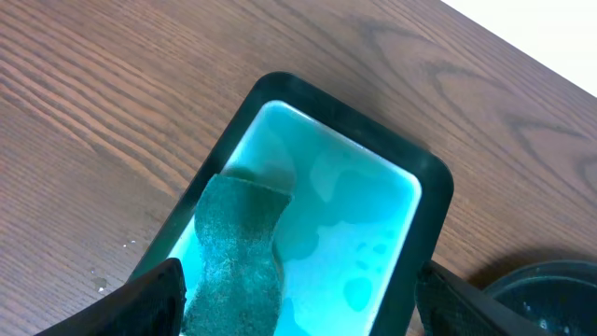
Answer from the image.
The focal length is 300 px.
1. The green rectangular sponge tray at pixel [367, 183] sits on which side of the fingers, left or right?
right
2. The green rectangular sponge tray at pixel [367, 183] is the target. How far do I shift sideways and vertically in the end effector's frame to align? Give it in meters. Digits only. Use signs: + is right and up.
0.061, -0.062
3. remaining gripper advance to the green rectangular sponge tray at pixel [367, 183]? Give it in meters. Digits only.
0.172
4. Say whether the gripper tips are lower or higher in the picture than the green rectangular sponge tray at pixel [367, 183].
lower
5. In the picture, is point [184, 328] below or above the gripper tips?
below
